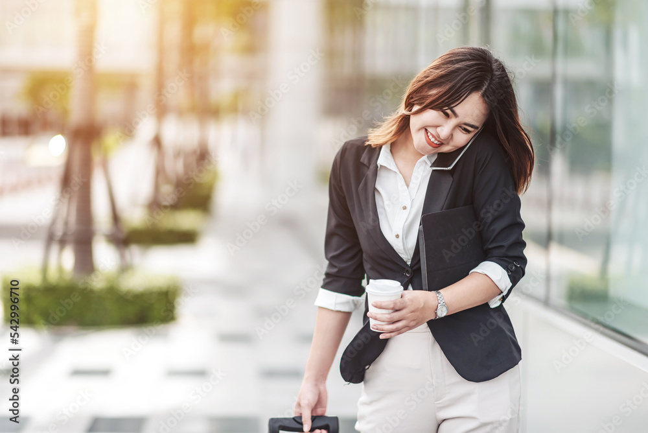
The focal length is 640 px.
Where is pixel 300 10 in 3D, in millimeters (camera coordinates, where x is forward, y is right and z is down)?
(12836, -476, -4153)

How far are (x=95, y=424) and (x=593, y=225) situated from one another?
2712mm

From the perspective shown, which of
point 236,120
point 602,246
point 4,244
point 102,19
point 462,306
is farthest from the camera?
point 236,120

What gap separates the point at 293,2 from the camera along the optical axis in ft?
42.5

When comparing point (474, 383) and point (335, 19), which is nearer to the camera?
point (474, 383)

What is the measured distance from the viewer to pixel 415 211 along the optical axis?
1.50m

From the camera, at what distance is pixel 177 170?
41.1 ft

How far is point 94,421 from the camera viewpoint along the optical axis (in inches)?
137

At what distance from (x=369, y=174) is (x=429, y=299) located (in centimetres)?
34

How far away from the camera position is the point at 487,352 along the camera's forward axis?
4.77 ft

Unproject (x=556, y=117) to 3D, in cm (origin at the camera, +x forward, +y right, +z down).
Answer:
(304, 111, -47)

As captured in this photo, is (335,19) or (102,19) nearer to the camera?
(102,19)

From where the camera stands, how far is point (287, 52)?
13203 millimetres

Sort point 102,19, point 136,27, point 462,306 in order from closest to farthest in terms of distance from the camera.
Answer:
1. point 462,306
2. point 102,19
3. point 136,27

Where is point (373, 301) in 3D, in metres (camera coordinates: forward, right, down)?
(1.31, 0.10, 0.17)

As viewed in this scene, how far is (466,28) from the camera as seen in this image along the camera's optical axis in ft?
13.3

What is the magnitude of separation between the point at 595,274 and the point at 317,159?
9193mm

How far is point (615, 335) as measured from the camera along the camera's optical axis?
2383mm

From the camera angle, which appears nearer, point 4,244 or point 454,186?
point 454,186

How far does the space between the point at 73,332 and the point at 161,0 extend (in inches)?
266

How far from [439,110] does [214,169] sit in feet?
54.8

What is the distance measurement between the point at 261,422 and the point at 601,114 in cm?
236

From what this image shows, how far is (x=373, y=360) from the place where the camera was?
61.5 inches
